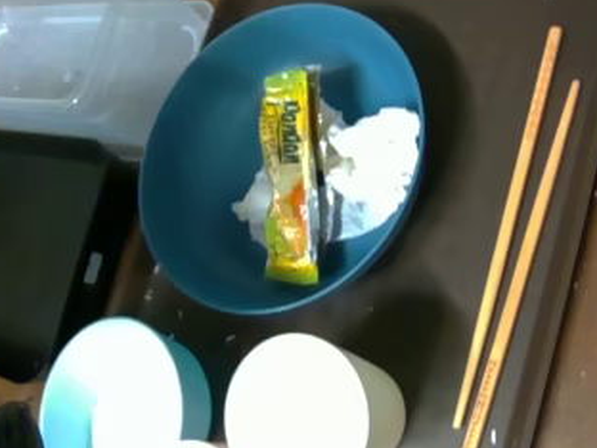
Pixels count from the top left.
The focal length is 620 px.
**Question:** How far is pixel 201,138 to pixel 10,180?
Options: 227 millimeters | 129 millimeters
**Answer:** 227 millimeters

**Question:** Say whether pixel 364,31 is located less than 600 millimeters from the camera that shot this.
Options: No | Yes
**Answer:** Yes

**Question:** How far off is pixel 534,433 from pixel 364,31?
Options: 253 millimeters | 126 millimeters | 510 millimeters | 1027 millimeters
**Answer:** 253 millimeters

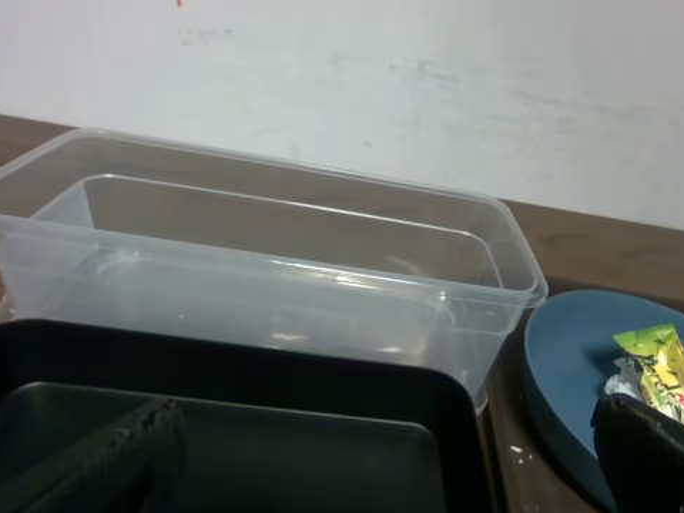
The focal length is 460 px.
**Question:** How far is pixel 388,50 to pixel 36,322?
Options: 1648 millimeters | 435 millimeters | 847 millimeters | 3207 millimeters
**Answer:** 435 millimeters

**Question:** Say whether pixel 532,391 is located less than 400 millimeters from the camera that shot this.
Options: No | Yes
**Answer:** Yes

**Question:** How far off is pixel 468,352 from pixel 44,388?
Options: 122 millimeters | 244 millimeters | 62 millimeters
**Answer:** 244 millimeters

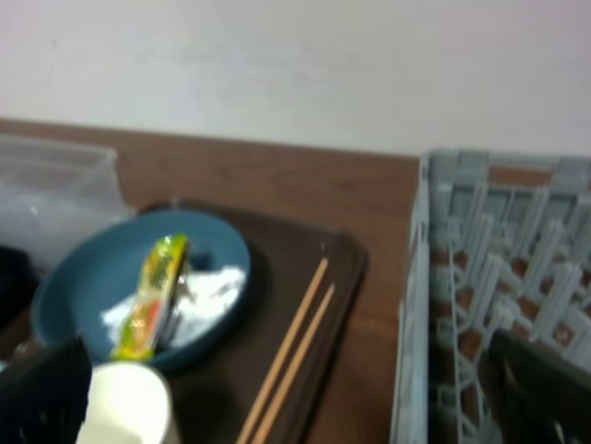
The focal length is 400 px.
**Question:** How far is pixel 331,227 to pixel 196,91?
Options: 229 millimeters | 91 millimeters | 364 millimeters | 145 millimeters
**Answer:** 364 millimeters

**Question:** Say whether pixel 331,227 is located less than 300 millimeters from the camera that shot this.
Options: No | Yes
**Answer:** No

**Question:** How far off is pixel 25,152 from pixel 244,68?
Options: 194 millimeters | 335 millimeters
**Answer:** 335 millimeters

